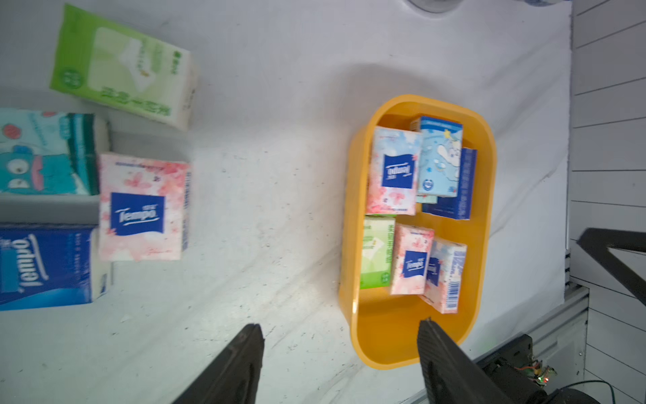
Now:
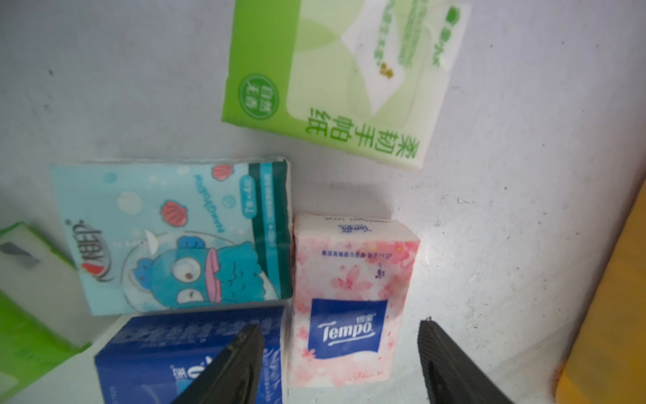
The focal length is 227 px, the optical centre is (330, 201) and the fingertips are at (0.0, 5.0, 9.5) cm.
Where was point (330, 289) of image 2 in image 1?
[123, 186]
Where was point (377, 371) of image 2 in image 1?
[165, 249]
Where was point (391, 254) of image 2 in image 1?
[164, 167]
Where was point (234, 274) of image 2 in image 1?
[53, 172]
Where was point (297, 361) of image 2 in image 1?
[102, 238]
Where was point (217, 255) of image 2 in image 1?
[41, 159]
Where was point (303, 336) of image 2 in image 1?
[106, 219]
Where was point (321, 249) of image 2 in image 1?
[115, 161]
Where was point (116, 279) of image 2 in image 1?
out of view
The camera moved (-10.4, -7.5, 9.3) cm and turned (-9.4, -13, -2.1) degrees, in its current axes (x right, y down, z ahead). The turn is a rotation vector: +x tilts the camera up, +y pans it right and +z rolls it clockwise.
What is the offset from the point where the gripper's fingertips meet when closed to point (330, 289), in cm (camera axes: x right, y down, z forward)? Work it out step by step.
Same point in image 1: (123, 186)
Lens distortion: small
Without the rotation = (123, 186) rotated by (9.4, 13, 2.1) degrees = (200, 147)
Parallax in y = 147 - 289 = -142 px
Pixels from centre = 147 - 201 = -54 px
Depth = (focal length · move down - pixels from centre · move ahead) / parallax = (227 · (-7.5) - (-54) · 9.3) / (-142) = (-1702.5 - (-502.2)) / (-142) = -1200.3 / (-142) = 8.5 cm
Right of the camera ≈ 0.0 cm
Down from the camera ≈ 3.0 cm
Offset = (right, down, depth) - fingertips = (0.0, 3.0, 8.5) - (0.0, 5.0, 9.5) = (0.0, -2.0, -1.0) cm
Is that point where the fingertips would close? no
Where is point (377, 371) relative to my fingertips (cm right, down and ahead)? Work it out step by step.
Same point in image 1: (165, 249)
Lens distortion: small
Without the rotation = (165, 249) rotated by (9.4, 13, 2.1) degrees = (235, 203)
Parallax in y = 203 - 371 = -168 px
Pixels from centre = 203 - 201 = 2 px
Depth = (focal length · move down - pixels from centre · move ahead) / parallax = (227 · (-7.5) - 2 · 9.3) / (-168) = (-1702.5 - 18.6) / (-168) = -1721.1 / (-168) = 10.2 cm
Right of the camera ≈ 2.1 cm
Down from the camera ≈ 7.2 cm
Offset = (right, down, depth) - fingertips = (2.1, 7.2, 10.2) - (0.0, 5.0, 9.5) = (2.1, 2.2, 0.7) cm
Is that point where the fingertips would close? no
